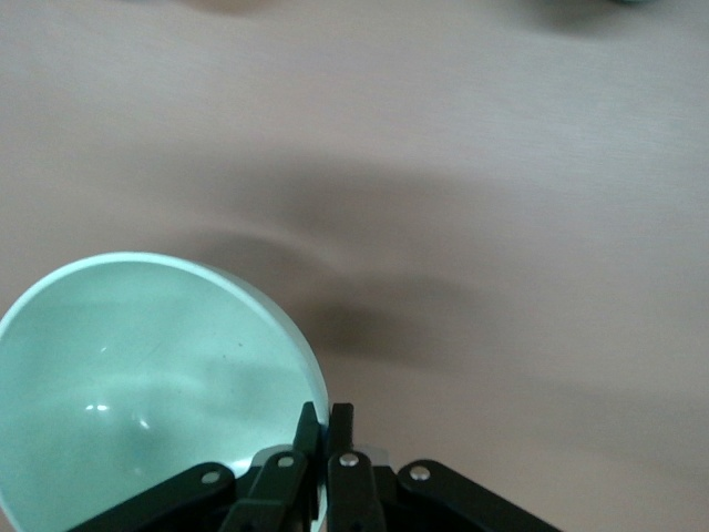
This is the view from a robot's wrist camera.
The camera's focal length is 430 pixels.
(1) So how far away from us is the surface at (x=319, y=238) in this picture?
Solution: Maybe 24.1 cm.
(2) So how far away from us is the surface at (x=134, y=325) in this picture?
Solution: Maybe 17.6 cm.
(3) So how far away from us is the surface at (x=355, y=374) in this picture?
Solution: Maybe 25.5 cm.
